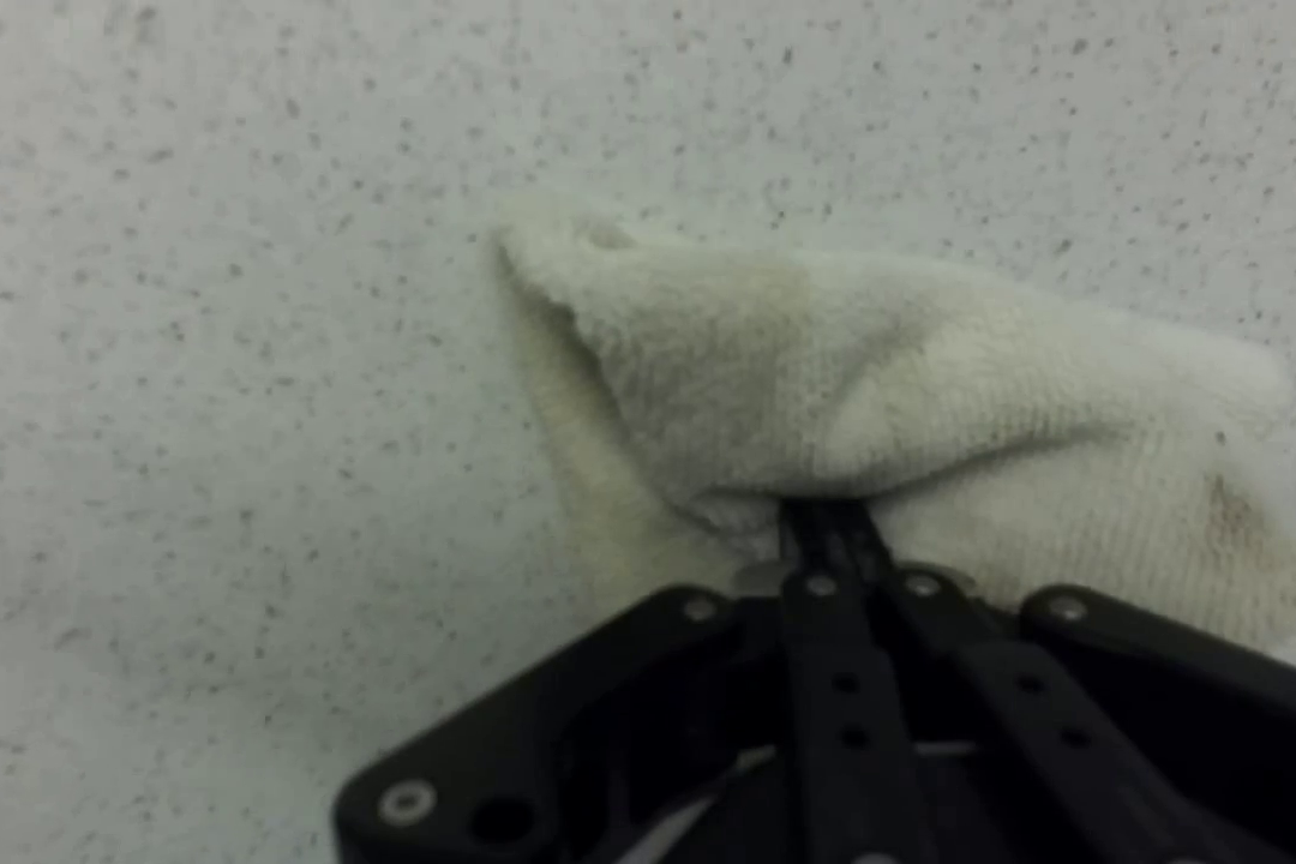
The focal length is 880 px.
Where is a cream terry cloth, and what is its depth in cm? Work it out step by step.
Pixel: (1041, 424)
Edge pixels: (535, 403), (1260, 440)
Span in the image = sqrt((1260 - 535)**2 + (440 - 403)**2) = 726 px
Real span ~ 12.9 cm
Distance = focal length * real span / span in the image = 880 * 12.9 / 726 = 15.6 cm
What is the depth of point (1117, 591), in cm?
15.2
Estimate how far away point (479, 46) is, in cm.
14.3
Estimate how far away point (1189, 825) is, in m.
0.074
